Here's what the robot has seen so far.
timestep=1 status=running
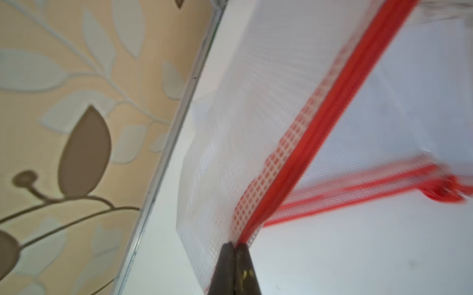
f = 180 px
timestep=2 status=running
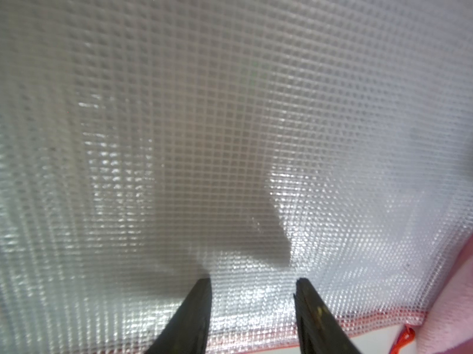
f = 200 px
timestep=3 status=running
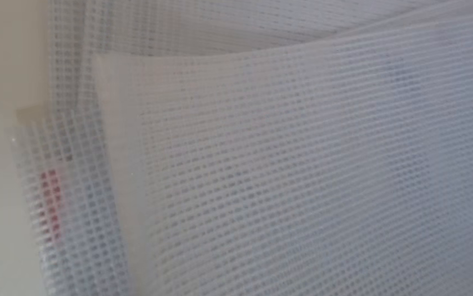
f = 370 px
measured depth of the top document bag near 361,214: 18 centimeters
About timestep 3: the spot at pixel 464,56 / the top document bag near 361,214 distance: 10 centimeters
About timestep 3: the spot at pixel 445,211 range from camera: 20 centimeters
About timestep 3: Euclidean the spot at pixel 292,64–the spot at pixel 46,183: 11 centimeters
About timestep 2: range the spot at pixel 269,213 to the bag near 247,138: 4 centimeters
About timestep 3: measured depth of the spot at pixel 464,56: 21 centimeters
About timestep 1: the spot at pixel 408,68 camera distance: 21 centimeters
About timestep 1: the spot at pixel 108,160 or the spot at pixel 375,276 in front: the spot at pixel 375,276
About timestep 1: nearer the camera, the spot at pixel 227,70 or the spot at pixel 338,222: the spot at pixel 338,222
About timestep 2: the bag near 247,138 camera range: 8 centimeters
